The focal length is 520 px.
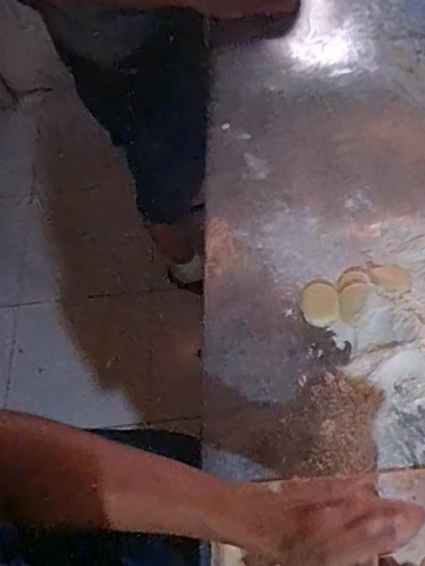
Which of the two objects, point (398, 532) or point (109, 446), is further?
point (109, 446)

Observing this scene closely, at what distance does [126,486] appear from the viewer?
0.401m

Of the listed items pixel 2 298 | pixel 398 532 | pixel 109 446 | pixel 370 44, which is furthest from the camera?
pixel 370 44

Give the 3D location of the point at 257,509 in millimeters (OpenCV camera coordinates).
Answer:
(36, 171, 385)

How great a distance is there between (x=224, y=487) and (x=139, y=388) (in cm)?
17.1

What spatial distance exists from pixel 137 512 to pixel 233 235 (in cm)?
32.3

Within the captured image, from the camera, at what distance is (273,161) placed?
0.658 m

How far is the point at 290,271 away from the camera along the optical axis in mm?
582

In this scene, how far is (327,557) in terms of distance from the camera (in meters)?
0.338

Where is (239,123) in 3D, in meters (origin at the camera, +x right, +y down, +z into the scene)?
(0.042, -0.205, 0.689)

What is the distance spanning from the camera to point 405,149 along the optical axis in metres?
0.630

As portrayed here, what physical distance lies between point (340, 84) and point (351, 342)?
0.370 metres

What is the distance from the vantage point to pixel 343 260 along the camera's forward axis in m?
0.579

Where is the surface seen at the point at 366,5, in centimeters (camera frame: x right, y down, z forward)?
(23.1, -40.7, 74.8)

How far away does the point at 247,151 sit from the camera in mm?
673

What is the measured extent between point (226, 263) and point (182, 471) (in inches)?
10.12

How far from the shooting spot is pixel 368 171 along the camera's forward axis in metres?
0.623

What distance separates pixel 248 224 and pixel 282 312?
0.390 feet

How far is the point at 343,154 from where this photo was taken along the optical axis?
64.4 centimetres

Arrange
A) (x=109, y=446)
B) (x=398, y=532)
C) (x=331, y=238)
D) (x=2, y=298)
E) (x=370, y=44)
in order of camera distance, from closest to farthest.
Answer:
1. (x=398, y=532)
2. (x=109, y=446)
3. (x=2, y=298)
4. (x=331, y=238)
5. (x=370, y=44)

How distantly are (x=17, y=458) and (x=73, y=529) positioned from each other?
0.064 meters
